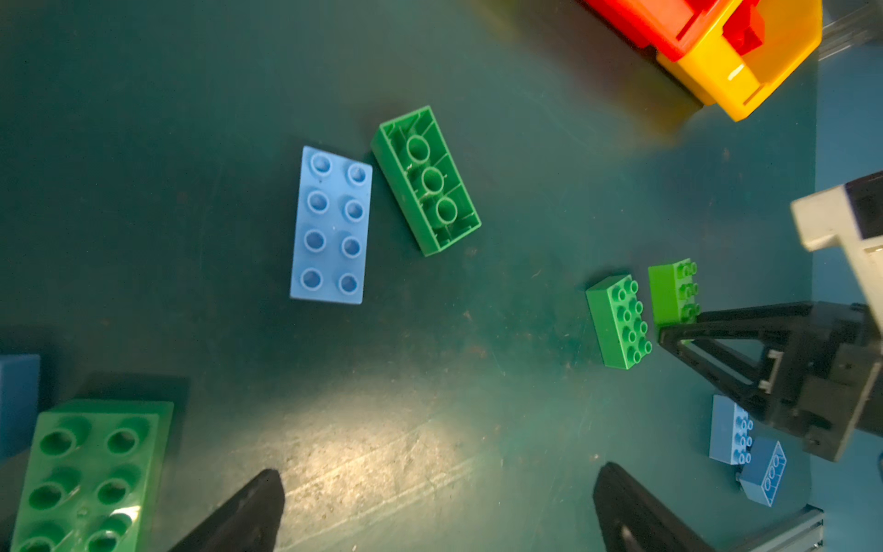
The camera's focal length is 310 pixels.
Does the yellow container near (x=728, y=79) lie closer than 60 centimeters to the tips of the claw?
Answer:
yes
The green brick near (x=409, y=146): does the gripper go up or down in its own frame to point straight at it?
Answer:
up
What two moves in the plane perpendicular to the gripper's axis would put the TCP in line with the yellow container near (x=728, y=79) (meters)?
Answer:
0.264 meters right, 0.130 meters up
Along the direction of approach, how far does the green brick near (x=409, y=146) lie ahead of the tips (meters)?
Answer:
0.116 meters
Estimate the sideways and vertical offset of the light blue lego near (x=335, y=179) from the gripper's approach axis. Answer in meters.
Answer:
0.044 meters left, 0.071 meters up
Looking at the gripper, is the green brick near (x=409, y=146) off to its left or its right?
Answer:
left
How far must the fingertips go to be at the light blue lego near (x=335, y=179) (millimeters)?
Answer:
123 millimeters
